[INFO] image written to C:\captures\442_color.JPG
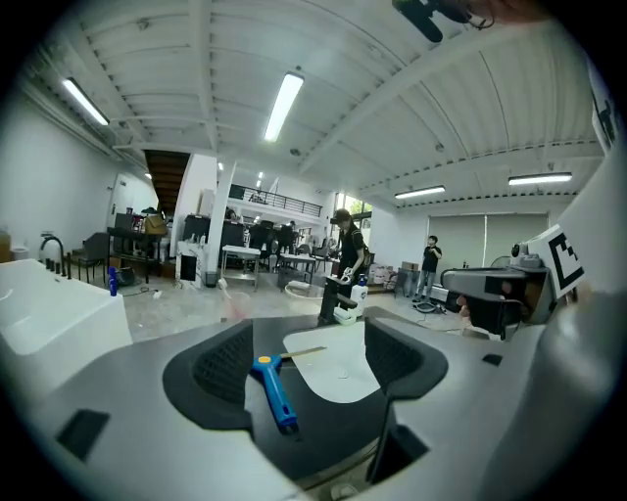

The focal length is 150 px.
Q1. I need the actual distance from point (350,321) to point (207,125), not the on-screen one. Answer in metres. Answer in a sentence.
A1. That's roughly 3.41 m.

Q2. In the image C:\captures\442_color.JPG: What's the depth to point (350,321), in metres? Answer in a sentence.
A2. Its depth is about 0.63 m.

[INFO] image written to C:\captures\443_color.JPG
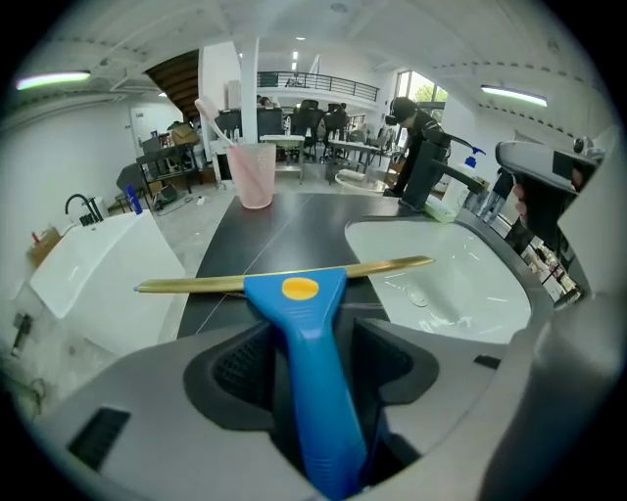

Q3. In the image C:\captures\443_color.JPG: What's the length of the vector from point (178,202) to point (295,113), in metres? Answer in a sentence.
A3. My estimate is 2.79 m.

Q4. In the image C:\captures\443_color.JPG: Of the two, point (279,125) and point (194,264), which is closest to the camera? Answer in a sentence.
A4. The closer one is point (194,264).

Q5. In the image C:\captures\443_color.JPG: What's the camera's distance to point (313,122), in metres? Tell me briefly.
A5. Depth: 2.47 m.

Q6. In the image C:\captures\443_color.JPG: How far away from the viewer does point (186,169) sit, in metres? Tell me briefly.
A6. 2.40 m, roughly.

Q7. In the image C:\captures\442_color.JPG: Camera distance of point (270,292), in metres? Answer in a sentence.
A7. I'd estimate 3.19 m.

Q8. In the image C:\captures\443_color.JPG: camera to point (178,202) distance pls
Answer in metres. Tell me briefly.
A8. Depth: 2.10 m.

